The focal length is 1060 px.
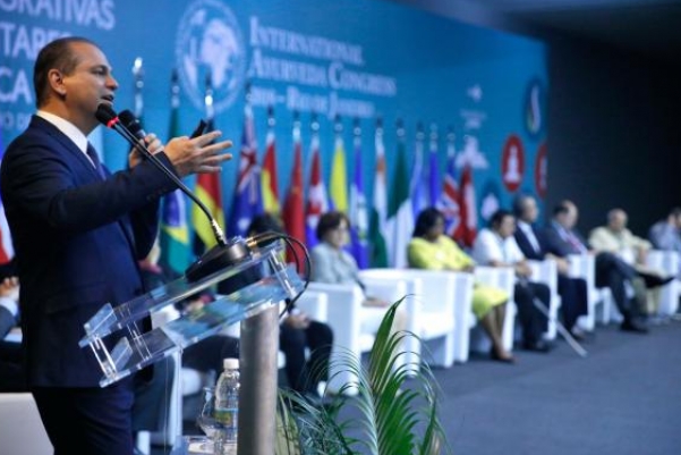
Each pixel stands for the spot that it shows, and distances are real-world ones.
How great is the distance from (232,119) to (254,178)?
420 millimetres

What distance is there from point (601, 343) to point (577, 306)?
339 millimetres

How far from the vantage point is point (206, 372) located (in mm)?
4857

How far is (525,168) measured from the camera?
10.1m

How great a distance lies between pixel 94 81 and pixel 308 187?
16.7 feet

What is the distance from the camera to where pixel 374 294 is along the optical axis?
671 centimetres

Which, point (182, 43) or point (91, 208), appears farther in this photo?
point (182, 43)

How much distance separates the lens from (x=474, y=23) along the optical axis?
389 inches

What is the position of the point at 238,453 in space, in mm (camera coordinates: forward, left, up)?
(1456, 140, -310)

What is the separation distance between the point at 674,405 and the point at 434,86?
3748 millimetres

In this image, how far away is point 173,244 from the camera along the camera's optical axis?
5.81 metres

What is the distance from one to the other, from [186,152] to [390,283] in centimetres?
499

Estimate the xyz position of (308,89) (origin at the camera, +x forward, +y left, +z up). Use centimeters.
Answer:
(731, 22, 95)

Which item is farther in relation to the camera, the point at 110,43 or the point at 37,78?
the point at 110,43

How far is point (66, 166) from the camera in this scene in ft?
6.32

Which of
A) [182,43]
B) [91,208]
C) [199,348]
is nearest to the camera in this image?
[91,208]

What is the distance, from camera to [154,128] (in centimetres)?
597

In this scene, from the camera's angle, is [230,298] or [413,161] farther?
[413,161]

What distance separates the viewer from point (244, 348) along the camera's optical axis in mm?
1454

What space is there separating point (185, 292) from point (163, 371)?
2867 mm

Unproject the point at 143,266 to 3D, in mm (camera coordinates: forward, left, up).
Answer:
(5243, 976, -191)

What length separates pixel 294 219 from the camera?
6836 mm

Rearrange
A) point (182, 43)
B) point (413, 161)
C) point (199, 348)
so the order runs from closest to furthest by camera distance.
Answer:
point (199, 348), point (182, 43), point (413, 161)
